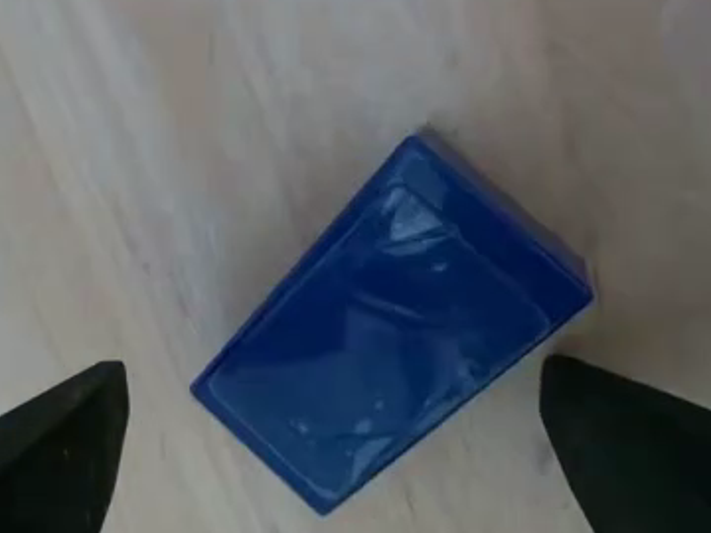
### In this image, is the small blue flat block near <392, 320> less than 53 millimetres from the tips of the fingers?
Yes

